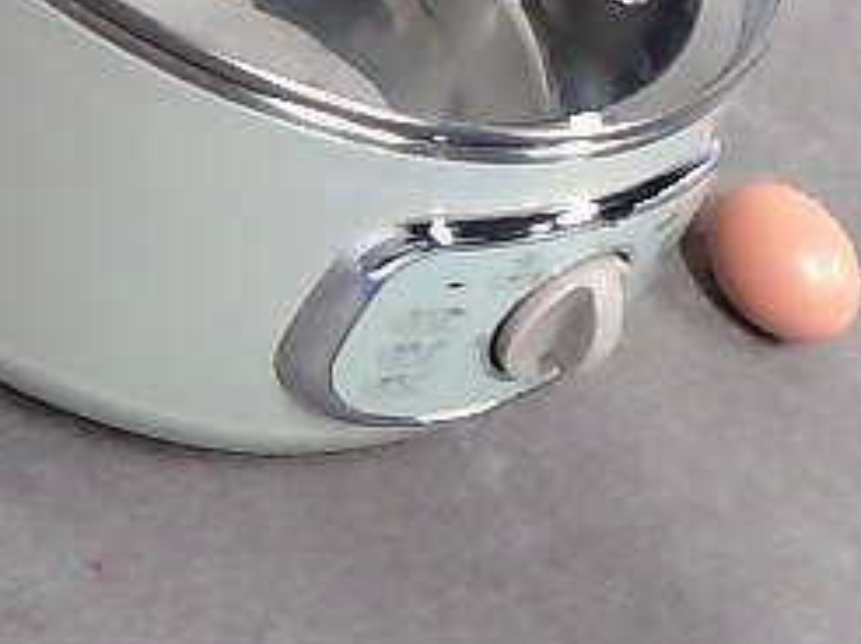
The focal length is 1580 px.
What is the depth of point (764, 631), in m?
0.46
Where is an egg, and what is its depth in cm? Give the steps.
Position in the image: (785, 264)
Endpoints: (785, 183), (785, 337)
Size in pixels = 337 - 183 = 154 px
Real size ~ 5.3 cm
Distance from the camera = focal length * real size / size in pixels = 1580 * 5.3 / 154 = 54.4 cm
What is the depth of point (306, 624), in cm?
39.6
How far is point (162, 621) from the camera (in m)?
0.38
